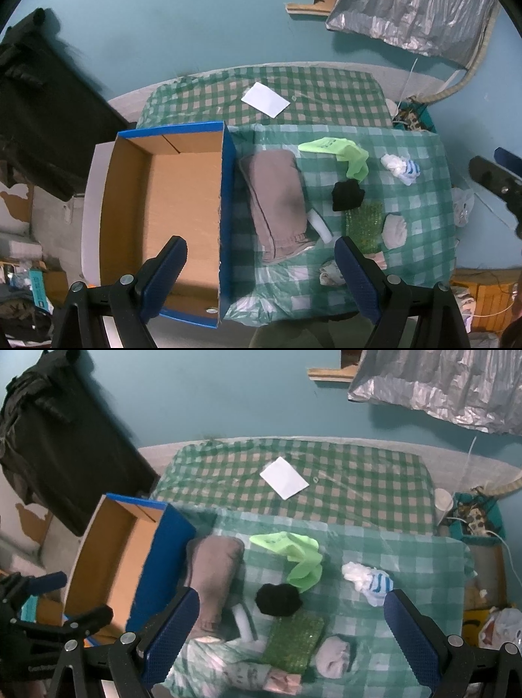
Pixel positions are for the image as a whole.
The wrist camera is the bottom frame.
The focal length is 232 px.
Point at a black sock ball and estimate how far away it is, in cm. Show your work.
Pixel: (279, 599)
Edges: (255, 600), (301, 600)
Span in pixels = 301 − 255 = 46 px
Actual span ≈ 7.1 cm
Depth = focal length × actual span / span in pixels = 232 × 7.1 / 46 = 35.8 cm
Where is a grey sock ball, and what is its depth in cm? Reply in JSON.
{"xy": [335, 657], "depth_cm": 28.5}
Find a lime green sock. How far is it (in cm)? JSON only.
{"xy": [296, 557], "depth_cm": 38.7}
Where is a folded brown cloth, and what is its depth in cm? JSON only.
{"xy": [216, 572], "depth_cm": 36.7}
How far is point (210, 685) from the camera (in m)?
0.312
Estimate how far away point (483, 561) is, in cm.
96.0
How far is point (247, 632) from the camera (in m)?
0.345
